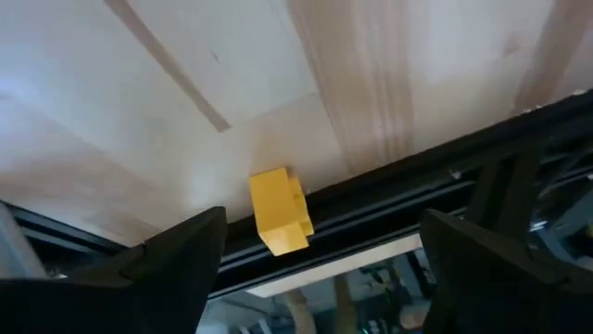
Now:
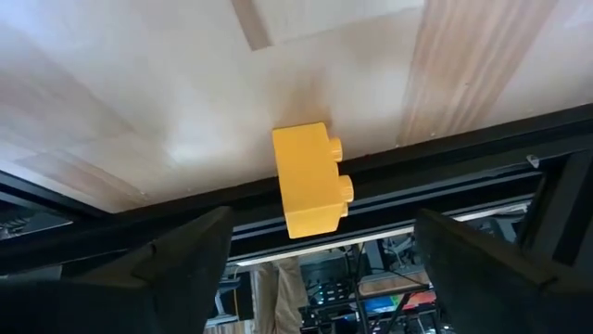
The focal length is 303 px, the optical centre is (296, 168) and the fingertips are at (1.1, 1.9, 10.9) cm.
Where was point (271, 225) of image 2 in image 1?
[264, 250]
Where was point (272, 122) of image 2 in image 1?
[248, 172]
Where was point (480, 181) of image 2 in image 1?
[424, 194]
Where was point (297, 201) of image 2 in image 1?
[266, 223]
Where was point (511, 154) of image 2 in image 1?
[438, 171]
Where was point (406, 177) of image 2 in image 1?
[361, 199]
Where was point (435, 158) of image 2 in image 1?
[382, 181]
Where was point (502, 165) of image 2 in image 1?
[433, 180]
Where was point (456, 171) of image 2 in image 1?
[399, 189]
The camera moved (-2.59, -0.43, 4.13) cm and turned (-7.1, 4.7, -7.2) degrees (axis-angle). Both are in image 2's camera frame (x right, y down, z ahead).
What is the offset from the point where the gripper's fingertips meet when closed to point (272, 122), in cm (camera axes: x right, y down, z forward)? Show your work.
Same point in image 1: (248, 172)
Lens distortion: small
Corrected for the turn = (248, 172) rotated by (7.1, -4.7, 7.2) degrees = (224, 126)
Disparity in x = 224 - 272 = -48 px
Pixels from centre = 224 - 296 = -72 px
Depth = (focal length · move right - pixels from centre · move ahead) / disparity = (303 · (-2.59) - (-72) · 4.13) / (-48) = (-784.77 - (-297.36)) / (-48) = -487.41 / (-48) = 10.2 cm
Right of the camera = (x - centre x) · depth / focal length = (272 - 296) · 10.2 / 303 = -0.8 cm
Down from the camera = (y - centre y) · depth / focal length = (122 - 168) · 10.2 / 303 = -1.5 cm
From the fingertips = (right, down, depth) - fingertips = (-0.8, -1.5, 10.2) - (1.1, 1.9, 10.9) = (-1.9, -3.4, -0.7) cm
Between the fingers? no
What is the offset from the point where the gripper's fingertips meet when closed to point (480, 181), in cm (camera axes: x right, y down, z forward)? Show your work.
Same point in image 1: (424, 194)
Lens distortion: small
Corrected for the turn = (424, 194) rotated by (7.1, -4.7, 7.2) degrees = (393, 170)
Disparity in x = 393 - 480 = -87 px
Pixels from centre = 393 - 296 = 97 px
Depth = (focal length · move right - pixels from centre · move ahead) / disparity = (303 · (-2.59) - 97 · 4.13) / (-87) = (-784.77 - 400.61) / (-87) = -1185.38 / (-87) = 13.6 cm
Right of the camera = (x - centre x) · depth / focal length = (480 - 296) · 13.6 / 303 = 8.3 cm
Down from the camera = (y - centre y) · depth / focal length = (181 - 168) · 13.6 / 303 = 0.6 cm
From the fingertips = (right, down, depth) - fingertips = (8.3, 0.6, 13.6) - (1.1, 1.9, 10.9) = (7.2, -1.3, 2.7) cm
Between the fingers? no
